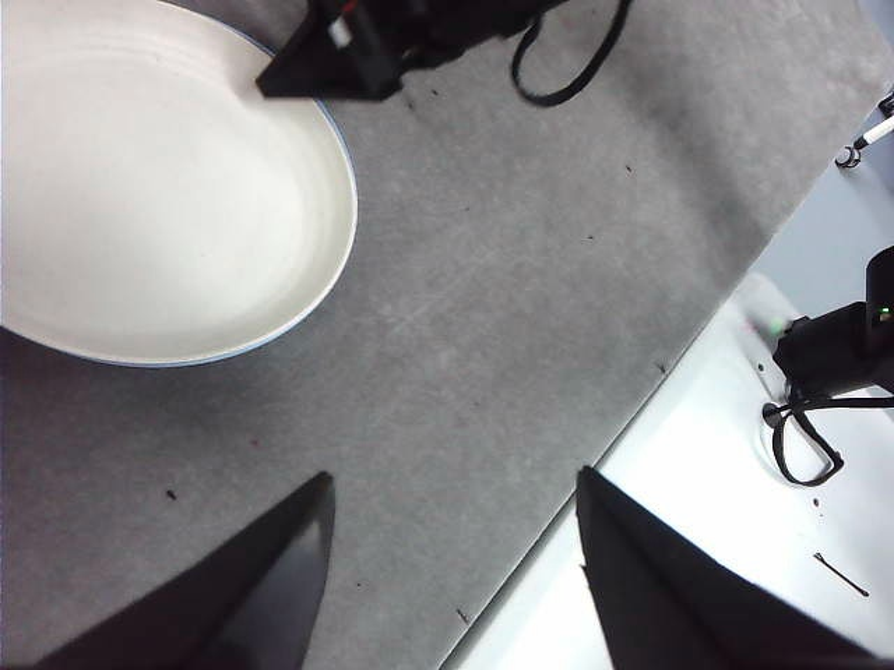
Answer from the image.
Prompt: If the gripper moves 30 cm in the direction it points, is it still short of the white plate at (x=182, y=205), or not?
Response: No

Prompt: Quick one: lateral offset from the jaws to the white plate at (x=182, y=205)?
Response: 5.7 in to the left

